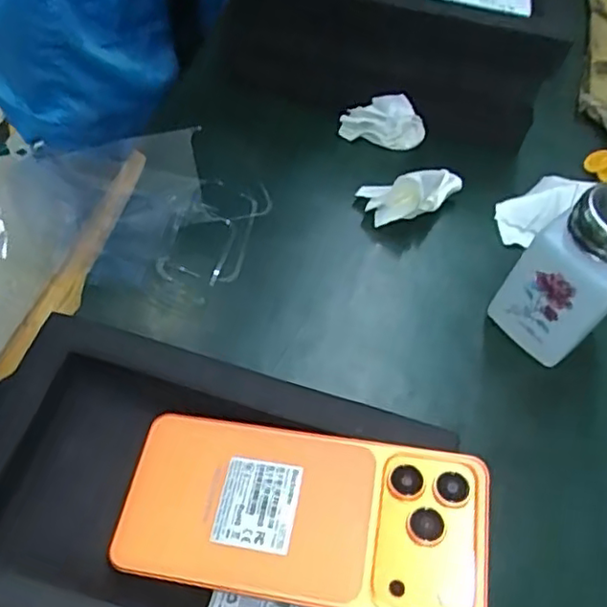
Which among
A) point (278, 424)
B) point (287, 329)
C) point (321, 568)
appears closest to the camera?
point (321, 568)

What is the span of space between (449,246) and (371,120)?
107 mm

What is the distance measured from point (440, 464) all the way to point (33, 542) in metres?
0.19

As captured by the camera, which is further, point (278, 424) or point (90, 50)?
point (90, 50)

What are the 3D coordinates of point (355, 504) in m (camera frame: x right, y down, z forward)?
(0.024, 0.091, 0.285)

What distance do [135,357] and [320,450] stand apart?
104mm

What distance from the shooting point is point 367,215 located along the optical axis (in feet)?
1.39

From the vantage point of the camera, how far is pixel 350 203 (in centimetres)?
43.0

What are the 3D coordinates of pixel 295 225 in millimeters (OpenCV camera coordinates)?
(-5, -51, 412)

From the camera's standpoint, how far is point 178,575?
0.27m

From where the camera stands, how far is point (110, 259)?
0.38 metres

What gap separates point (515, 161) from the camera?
1.498ft

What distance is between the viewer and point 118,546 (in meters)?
0.28

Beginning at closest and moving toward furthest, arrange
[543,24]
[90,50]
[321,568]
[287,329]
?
[321,568], [287,329], [543,24], [90,50]

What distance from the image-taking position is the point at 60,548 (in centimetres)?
28.2

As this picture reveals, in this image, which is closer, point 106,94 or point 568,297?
point 568,297

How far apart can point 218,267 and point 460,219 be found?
0.18 m

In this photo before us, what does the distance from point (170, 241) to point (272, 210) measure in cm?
7.1

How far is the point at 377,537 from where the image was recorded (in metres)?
0.28

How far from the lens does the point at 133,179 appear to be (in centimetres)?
41.7

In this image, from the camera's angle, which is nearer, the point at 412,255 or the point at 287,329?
the point at 287,329

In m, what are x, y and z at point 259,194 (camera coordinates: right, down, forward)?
(-0.029, -0.072, 0.420)

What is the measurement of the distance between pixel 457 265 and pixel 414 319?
0.198 feet
